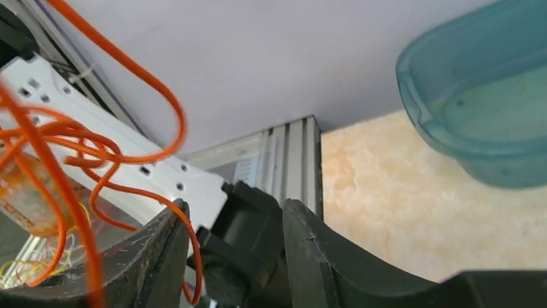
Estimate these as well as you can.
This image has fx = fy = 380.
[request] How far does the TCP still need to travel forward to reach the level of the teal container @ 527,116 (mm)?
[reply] 227 mm
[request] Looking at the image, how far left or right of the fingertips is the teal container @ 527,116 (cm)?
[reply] 32.0 cm right
